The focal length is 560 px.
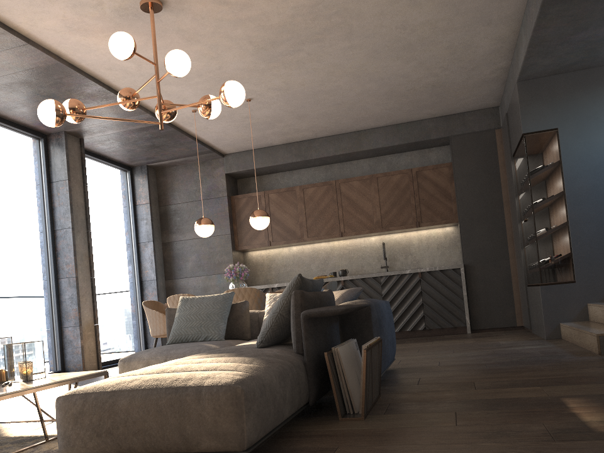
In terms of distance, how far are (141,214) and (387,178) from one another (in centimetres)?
382

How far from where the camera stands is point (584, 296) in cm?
571

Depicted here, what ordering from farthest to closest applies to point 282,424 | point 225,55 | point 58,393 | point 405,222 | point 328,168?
point 328,168
point 405,222
point 225,55
point 58,393
point 282,424

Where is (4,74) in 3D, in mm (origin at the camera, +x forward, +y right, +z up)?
(5328, -2777, 1411)

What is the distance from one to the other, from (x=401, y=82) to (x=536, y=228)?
7.42ft

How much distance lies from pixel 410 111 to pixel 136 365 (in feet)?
17.0

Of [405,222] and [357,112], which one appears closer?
[357,112]

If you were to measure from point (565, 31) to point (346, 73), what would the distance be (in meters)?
2.15

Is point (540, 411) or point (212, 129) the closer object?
point (540, 411)

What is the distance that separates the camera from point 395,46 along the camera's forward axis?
225 inches

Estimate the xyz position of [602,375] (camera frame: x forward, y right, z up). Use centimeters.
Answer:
(337, 185, -91)

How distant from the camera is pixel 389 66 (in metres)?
6.16

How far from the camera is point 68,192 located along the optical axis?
6.85 m

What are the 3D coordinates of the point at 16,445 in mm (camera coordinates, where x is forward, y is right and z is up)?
(2756, -1476, -1128)

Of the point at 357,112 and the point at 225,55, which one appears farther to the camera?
the point at 357,112

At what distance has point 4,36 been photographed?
4.68 metres

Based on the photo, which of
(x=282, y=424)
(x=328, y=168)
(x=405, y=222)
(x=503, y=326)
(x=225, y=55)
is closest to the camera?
(x=282, y=424)

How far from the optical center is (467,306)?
296 inches

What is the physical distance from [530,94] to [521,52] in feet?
2.02

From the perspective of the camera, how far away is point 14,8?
4394mm

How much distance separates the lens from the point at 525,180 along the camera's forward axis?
6208 millimetres

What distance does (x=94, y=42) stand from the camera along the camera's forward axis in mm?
5019

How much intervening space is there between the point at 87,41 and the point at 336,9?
85.2 inches
